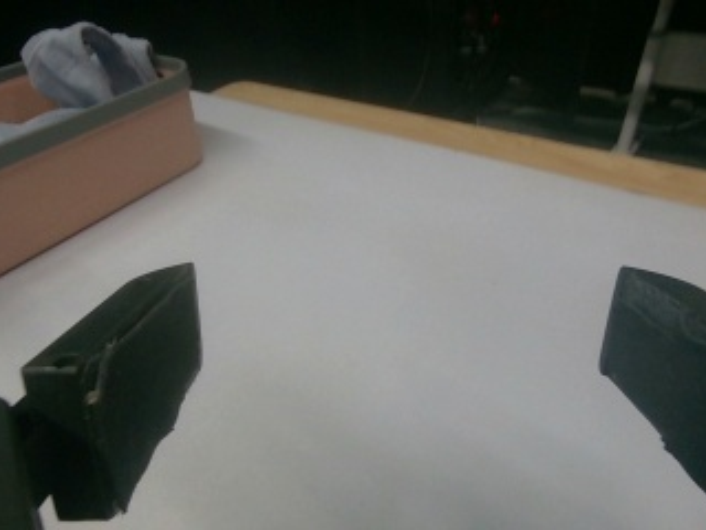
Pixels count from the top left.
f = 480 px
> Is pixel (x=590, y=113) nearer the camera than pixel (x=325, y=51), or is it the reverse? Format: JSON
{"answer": "pixel (x=325, y=51)"}
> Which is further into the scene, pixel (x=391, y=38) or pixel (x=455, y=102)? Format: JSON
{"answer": "pixel (x=455, y=102)"}
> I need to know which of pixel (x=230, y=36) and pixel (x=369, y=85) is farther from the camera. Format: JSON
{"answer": "pixel (x=369, y=85)"}
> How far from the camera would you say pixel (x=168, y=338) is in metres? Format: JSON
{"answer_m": 0.08}
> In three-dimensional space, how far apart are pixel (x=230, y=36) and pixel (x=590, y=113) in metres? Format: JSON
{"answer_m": 1.41}
